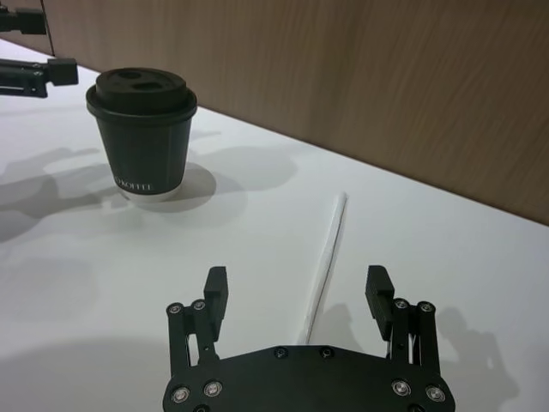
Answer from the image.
Q: Any idea how wide the cup is?
A: 0.072 m
Q: How long is it, the cup?
A: 0.114 m
Q: Range to the cup?
A: 0.270 m
